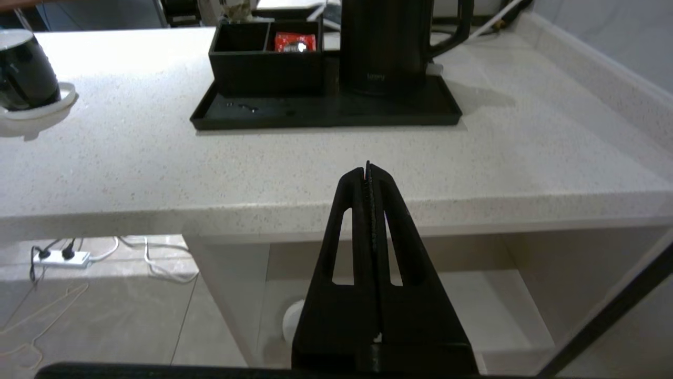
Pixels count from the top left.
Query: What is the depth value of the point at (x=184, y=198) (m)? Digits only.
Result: 0.357
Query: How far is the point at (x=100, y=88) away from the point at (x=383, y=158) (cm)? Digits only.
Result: 48.8
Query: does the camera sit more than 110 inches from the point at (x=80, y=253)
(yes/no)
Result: No.
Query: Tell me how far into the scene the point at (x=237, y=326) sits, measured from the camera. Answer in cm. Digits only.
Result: 50.0
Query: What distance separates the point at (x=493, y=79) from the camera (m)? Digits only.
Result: 0.559
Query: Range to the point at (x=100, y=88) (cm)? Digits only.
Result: 55.1
